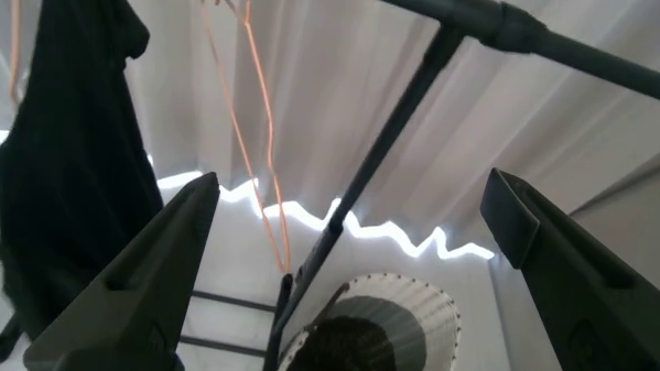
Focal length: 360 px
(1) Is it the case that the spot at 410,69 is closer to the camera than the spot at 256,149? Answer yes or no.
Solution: yes
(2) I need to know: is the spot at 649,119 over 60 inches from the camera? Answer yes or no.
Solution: no
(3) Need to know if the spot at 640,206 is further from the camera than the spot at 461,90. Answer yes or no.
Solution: yes
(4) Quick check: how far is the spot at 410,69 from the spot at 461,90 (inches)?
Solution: roughly 5.3 inches
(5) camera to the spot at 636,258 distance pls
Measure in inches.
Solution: roughly 40.9 inches
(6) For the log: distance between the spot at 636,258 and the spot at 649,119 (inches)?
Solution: roughly 16.5 inches
